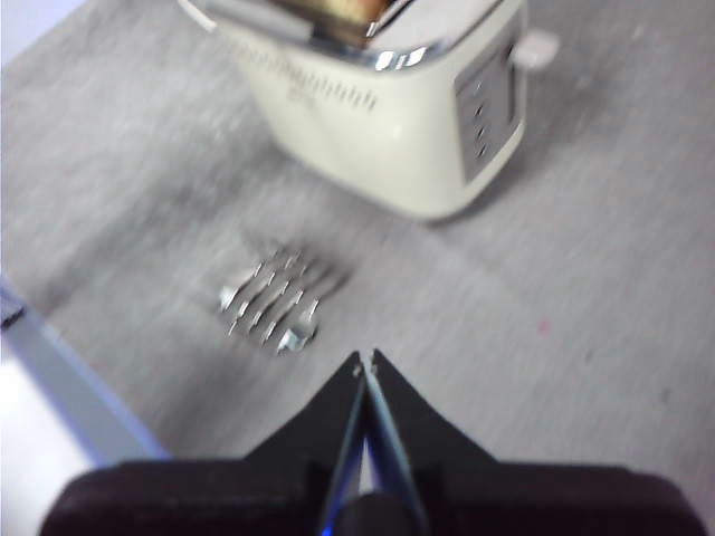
In this photo, of pixel <265, 85> and pixel <402, 98>, the more distant one is pixel <265, 85>.
Pixel <449, 453> has a depth from the camera of 8.1 cm.
The camera is separated from pixel <134, 410> by 43.5 cm.
The distance between the lens and pixel <457, 106> is 34.7 cm.
Going straight from pixel <402, 98> to pixel <449, 453> covers 28.5 cm.
Looking through the camera, pixel <697, 170> is about 42.2 cm away.
